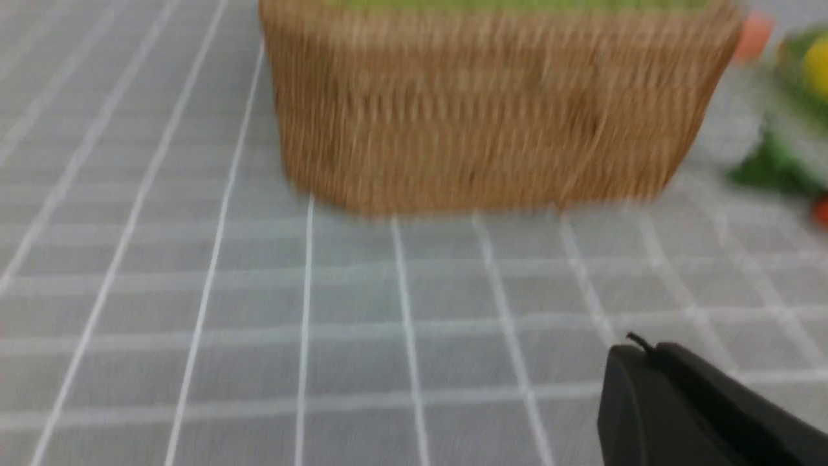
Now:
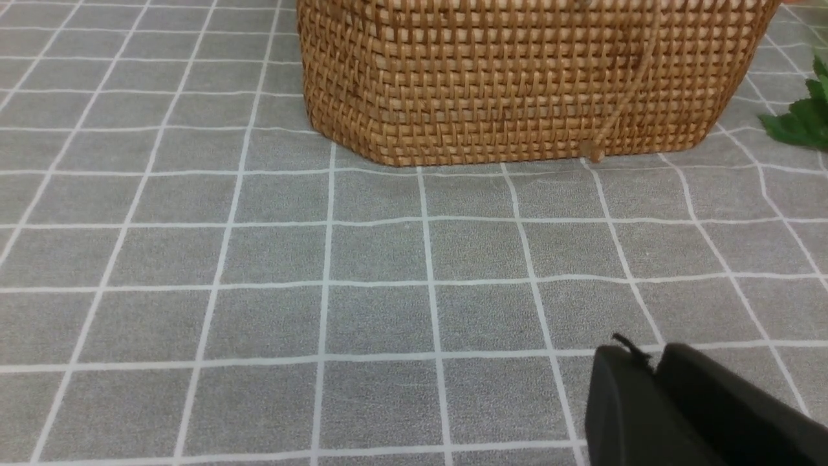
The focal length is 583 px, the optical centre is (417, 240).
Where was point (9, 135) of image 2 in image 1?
out of view
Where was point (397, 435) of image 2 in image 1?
out of view
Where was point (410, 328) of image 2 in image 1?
[389, 370]
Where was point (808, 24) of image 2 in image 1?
[761, 76]
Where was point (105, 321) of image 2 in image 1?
[86, 373]
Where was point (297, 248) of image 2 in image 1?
[278, 296]
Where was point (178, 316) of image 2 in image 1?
[159, 366]
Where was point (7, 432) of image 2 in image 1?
out of view
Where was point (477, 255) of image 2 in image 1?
[454, 298]
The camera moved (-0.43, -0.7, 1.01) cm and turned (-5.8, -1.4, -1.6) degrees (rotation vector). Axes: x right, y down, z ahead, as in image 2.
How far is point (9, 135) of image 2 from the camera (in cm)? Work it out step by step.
Match in image 1: out of view, so can't triangulate
Depth by eye ≈ 33.2 cm
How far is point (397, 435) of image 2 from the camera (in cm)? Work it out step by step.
Match in image 1: out of view, so can't triangulate
Depth by eye ≈ 21.8 cm
